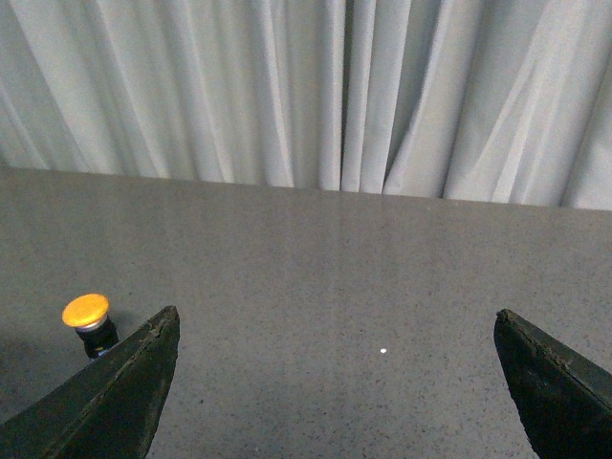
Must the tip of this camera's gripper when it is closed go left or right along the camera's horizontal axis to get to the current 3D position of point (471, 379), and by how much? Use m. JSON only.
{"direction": "right", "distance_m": 0.148}

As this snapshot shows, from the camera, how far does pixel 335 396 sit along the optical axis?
1.131 ft

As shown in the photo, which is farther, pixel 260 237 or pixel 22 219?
pixel 22 219

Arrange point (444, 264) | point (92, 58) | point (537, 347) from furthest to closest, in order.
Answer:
1. point (92, 58)
2. point (444, 264)
3. point (537, 347)

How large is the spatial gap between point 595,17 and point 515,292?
0.359 m

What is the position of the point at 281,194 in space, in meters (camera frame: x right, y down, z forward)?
(-0.045, -0.072, 0.692)

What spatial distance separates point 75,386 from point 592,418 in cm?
9.4

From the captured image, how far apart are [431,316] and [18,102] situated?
0.844 m

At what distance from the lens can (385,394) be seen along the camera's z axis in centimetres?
34.5

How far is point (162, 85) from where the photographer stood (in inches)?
26.56

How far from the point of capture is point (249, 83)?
63.4 centimetres

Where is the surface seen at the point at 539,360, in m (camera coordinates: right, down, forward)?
(0.050, 0.027, 0.081)

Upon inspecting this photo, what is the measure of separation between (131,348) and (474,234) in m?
0.562

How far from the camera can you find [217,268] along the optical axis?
511 millimetres

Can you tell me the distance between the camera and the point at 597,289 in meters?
0.454

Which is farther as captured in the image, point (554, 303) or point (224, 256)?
point (224, 256)

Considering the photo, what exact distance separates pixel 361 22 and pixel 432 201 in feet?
0.999

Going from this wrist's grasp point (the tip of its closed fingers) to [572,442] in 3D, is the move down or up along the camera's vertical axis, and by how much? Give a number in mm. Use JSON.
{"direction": "down", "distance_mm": 18}

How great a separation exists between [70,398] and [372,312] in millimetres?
391

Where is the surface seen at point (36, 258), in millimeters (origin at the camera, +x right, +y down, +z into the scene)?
(-383, 35, 536)

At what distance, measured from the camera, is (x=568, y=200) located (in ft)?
2.040

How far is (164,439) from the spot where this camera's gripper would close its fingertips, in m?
0.289

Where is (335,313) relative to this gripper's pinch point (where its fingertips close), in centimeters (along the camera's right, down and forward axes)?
(2.5, 6.8, 33.4)

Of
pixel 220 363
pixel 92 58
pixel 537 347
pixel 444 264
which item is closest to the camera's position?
pixel 537 347

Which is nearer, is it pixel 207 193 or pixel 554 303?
pixel 554 303

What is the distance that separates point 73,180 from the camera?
2.517ft

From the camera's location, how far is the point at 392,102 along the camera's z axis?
1.860 ft
